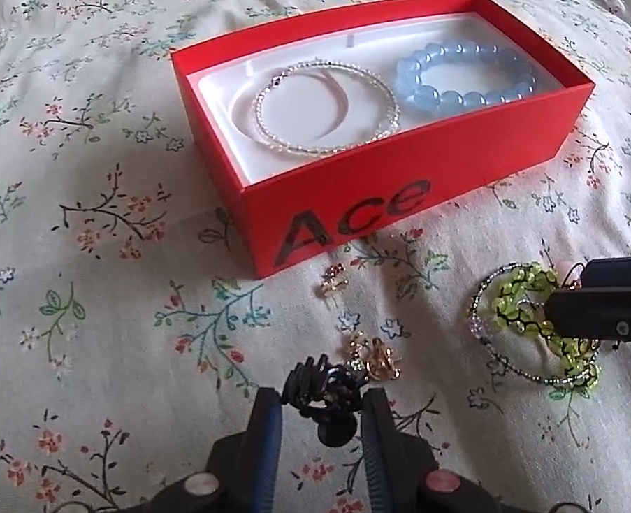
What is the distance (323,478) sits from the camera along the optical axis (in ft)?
0.438

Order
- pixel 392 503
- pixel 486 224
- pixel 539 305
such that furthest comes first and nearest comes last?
1. pixel 486 224
2. pixel 539 305
3. pixel 392 503

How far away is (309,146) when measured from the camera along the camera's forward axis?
0.543 ft

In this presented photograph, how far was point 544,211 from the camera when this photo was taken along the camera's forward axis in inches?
7.69

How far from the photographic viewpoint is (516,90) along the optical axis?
17.8 centimetres

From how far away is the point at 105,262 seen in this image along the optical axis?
0.561 feet

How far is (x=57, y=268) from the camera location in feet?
0.543

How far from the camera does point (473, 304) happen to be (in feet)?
0.545

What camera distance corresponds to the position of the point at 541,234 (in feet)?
0.620

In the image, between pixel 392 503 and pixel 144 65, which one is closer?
pixel 392 503

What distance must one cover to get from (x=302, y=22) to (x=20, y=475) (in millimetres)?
230

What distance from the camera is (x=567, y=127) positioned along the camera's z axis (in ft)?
0.623

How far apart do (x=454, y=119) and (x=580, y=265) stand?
0.100 metres

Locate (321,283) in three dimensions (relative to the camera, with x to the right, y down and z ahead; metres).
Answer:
(0.003, 0.011, 0.177)

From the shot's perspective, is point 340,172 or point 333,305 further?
point 333,305

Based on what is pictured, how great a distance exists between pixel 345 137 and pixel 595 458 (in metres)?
0.163

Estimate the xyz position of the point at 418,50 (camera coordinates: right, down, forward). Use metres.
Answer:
(0.049, -0.101, 0.188)

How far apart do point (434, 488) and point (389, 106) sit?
152 mm

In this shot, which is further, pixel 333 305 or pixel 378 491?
pixel 333 305

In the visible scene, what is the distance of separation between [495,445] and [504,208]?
109mm

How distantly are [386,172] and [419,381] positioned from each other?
80 mm

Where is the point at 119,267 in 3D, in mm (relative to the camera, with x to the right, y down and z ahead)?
(-84, 3, 171)

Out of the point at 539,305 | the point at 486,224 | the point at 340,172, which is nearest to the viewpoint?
the point at 340,172
